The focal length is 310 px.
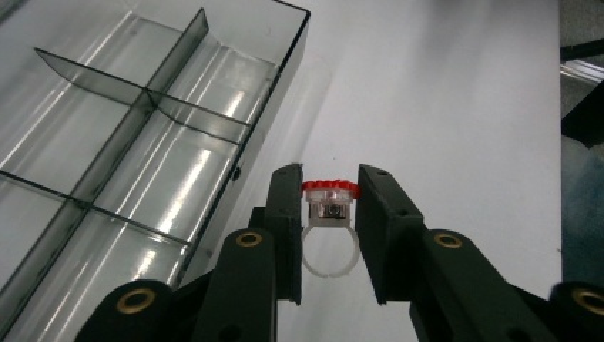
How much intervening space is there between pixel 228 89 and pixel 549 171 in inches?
7.77

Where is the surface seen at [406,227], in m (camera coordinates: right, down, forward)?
(0.022, 0.012, 0.064)

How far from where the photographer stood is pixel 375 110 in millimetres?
188

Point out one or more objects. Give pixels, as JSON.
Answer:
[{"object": "small toy ring", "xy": [328, 220]}]

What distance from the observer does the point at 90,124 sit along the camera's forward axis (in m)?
0.164

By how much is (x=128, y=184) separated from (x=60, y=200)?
3.2 centimetres

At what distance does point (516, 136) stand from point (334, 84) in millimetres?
118

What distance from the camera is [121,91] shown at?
15.8 centimetres

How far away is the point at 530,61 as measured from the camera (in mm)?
217

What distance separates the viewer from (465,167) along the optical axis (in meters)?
0.179

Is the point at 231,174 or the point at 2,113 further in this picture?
the point at 2,113

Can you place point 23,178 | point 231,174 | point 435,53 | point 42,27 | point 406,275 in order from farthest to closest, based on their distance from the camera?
1. point 435,53
2. point 42,27
3. point 23,178
4. point 231,174
5. point 406,275

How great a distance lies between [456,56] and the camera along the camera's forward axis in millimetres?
211

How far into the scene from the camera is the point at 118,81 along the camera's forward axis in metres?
0.149

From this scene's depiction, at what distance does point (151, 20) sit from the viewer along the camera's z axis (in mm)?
196

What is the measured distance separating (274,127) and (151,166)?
0.222 feet

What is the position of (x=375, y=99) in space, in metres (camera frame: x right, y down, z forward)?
(0.045, -0.045, 0.191)

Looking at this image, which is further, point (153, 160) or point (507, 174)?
point (507, 174)
